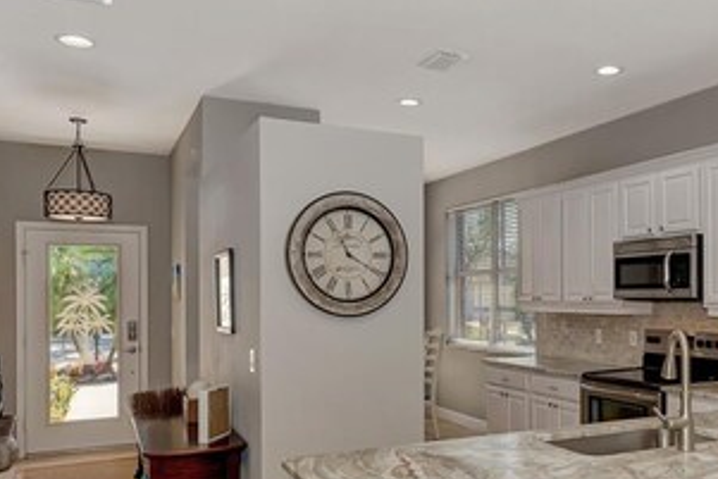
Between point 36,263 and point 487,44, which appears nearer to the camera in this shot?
point 487,44

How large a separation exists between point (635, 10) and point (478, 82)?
1336 millimetres

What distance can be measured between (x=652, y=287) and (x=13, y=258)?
5.54m

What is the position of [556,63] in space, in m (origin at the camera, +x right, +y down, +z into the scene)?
(1.13, -0.99, 4.05)

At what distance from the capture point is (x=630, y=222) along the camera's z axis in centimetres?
458

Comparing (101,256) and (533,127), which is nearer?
(533,127)

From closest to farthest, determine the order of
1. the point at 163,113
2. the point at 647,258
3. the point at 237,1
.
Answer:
the point at 237,1
the point at 647,258
the point at 163,113

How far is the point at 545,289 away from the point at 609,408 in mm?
1533

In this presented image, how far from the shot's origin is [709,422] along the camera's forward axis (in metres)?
2.66

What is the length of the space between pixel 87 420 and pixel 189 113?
130 inches

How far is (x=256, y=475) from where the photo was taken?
11.5 ft

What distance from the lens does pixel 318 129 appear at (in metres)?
3.67

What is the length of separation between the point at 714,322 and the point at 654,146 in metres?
1.31

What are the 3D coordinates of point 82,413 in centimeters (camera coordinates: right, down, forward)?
(-249, 162, 710)

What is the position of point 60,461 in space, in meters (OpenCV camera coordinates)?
(-2.53, 1.95, 6.70)

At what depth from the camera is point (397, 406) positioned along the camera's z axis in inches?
146

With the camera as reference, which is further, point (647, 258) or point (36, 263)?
point (36, 263)

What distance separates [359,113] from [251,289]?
2056 mm

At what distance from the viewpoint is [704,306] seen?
4035 millimetres

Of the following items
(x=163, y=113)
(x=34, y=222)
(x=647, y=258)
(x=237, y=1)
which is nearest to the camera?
(x=237, y=1)

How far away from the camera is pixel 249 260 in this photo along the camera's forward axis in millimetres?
3735

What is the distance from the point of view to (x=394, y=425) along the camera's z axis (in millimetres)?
3695

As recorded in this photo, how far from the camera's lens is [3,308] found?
22.9 ft
